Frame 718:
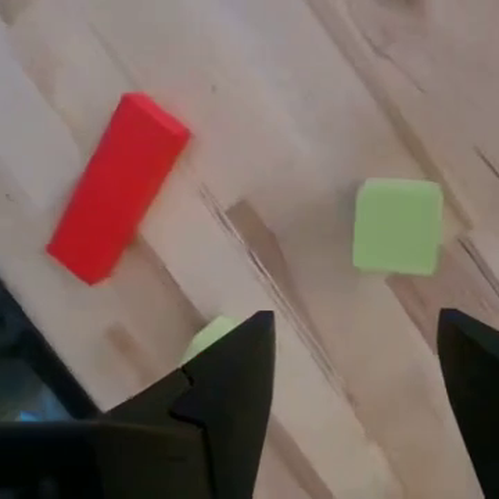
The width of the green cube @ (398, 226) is 1.2 inches.
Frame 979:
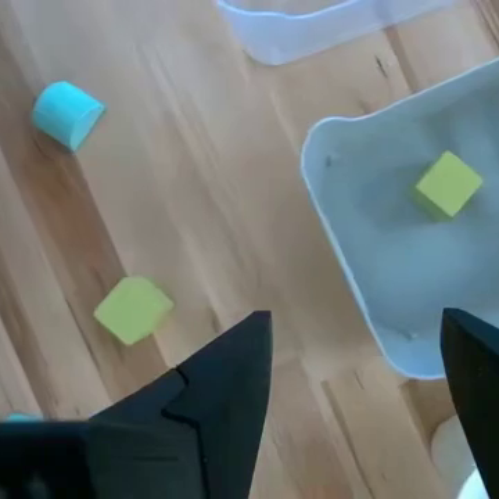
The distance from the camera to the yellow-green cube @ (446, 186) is 10.8 inches.
